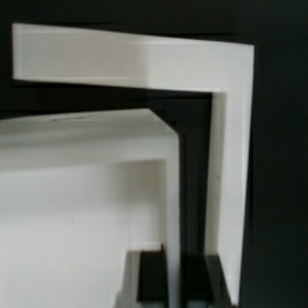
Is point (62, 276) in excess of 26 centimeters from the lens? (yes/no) no
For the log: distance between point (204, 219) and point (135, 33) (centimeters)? 11.2 centimeters
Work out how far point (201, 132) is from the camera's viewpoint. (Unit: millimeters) 195 millimeters
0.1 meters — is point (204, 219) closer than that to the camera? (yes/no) no
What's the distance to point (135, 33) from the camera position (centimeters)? 18.2 centimeters
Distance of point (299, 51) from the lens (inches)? 7.8 inches
